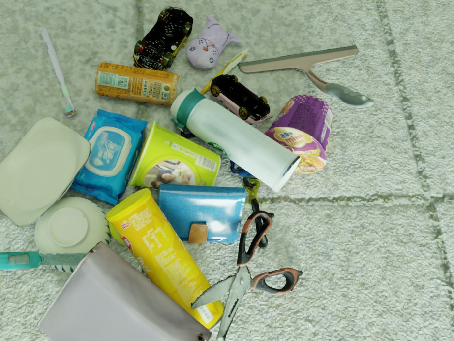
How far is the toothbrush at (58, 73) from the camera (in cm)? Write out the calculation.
Edge pixels: (46, 29), (71, 117)
True span parallel to the image plane ≈ 16.5 cm
Span in pixels = sqrt((71 - 46)^2 + (117 - 29)^2) = 91 px
Focal length ≈ 450 px
Distance = focal length * true span / span in pixels = 450 * 16.5 / 91 = 81.6 cm
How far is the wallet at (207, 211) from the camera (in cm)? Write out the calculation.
Edge pixels: (157, 202), (244, 207)
True span parallel to the image plane ≈ 13.4 cm
Span in pixels = sqrt((244 - 157)^2 + (207 - 202)^2) = 87 px
Distance = focal length * true span / span in pixels = 450 * 13.4 / 87 = 69.3 cm
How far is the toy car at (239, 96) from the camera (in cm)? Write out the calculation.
Edge pixels: (213, 78), (267, 118)
True span parallel to the image plane ≈ 11.8 cm
Span in pixels = sqrt((267 - 213)^2 + (118 - 78)^2) = 67 px
Distance = focal length * true span / span in pixels = 450 * 11.8 / 67 = 79.3 cm
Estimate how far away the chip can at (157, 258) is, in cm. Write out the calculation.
Edge pixels: (125, 198), (210, 329)
True span parallel to the image plane ≈ 22.1 cm
Span in pixels = sqrt((210 - 125)^2 + (329 - 198)^2) = 156 px
Distance = focal length * true span / span in pixels = 450 * 22.1 / 156 = 63.8 cm
